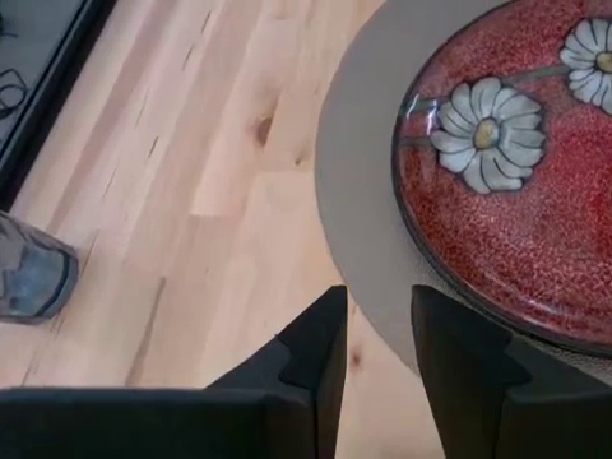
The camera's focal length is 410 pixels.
end effector aim correction toward the red plate seen at <594, 179>	right by 0.117 m and up by 0.010 m
the red plate seen at <594, 179> along-axis offset from the gripper tips	0.109 m
